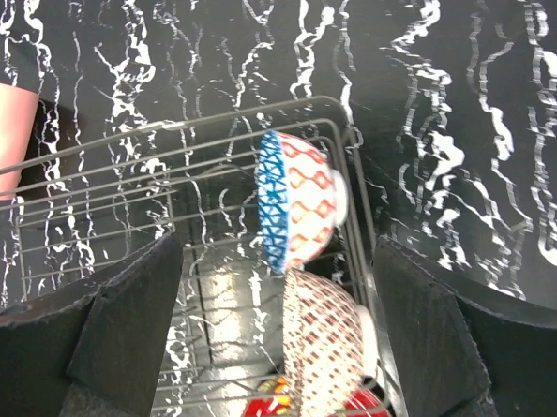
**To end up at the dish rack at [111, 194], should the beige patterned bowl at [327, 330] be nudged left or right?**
Left.

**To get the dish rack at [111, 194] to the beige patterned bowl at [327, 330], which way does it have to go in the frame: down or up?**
Down.

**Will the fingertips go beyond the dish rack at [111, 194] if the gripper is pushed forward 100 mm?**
No.

